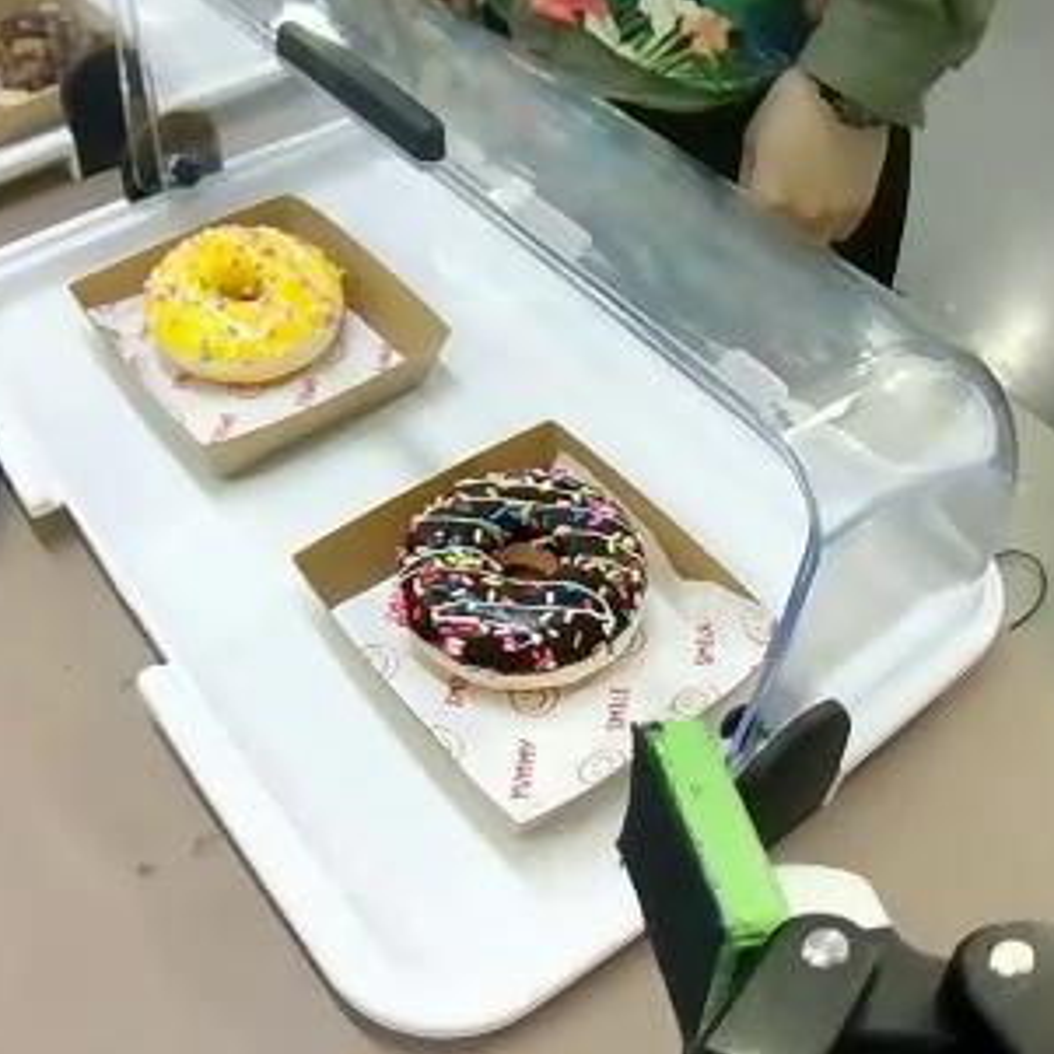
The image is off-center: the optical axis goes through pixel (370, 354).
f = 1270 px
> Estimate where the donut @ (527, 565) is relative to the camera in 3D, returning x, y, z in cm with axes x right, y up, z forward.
5.8, -7.7, 45.9
